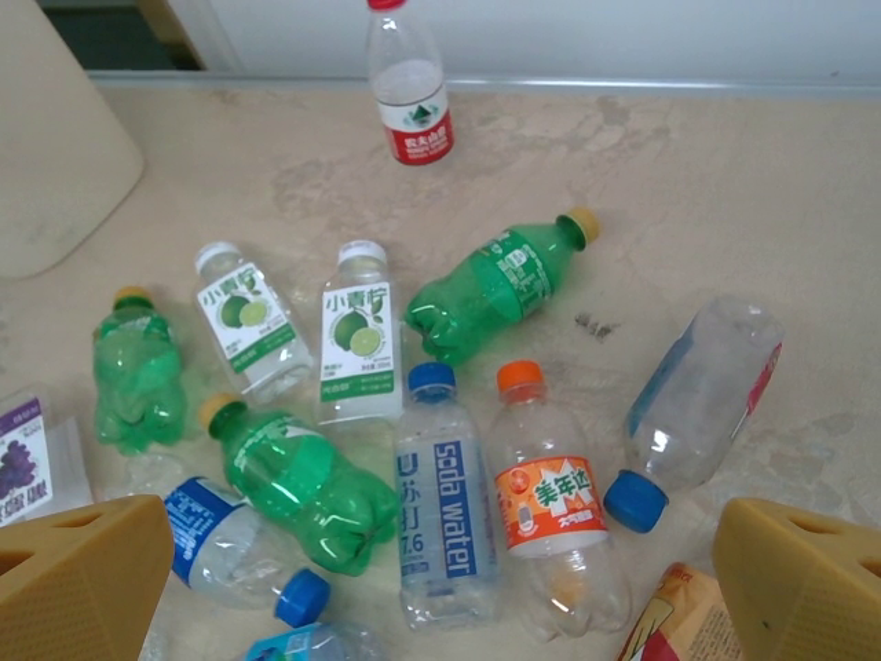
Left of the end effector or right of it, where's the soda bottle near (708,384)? right
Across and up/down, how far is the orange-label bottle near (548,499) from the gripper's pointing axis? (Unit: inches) right 2.3, then down 5.6
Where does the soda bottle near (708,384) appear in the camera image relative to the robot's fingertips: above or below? above
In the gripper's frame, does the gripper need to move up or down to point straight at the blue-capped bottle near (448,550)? down
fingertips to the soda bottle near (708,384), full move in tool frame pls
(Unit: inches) right 6.2, then down 4.0, then forward 8.0
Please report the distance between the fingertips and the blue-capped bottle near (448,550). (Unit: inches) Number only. 8.4
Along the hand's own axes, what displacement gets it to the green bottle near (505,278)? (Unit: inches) right 1.7, then down 2.6, then forward 11.1
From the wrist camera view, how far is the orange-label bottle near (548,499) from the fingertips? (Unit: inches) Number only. 8.5
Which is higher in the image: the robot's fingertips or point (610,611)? the robot's fingertips
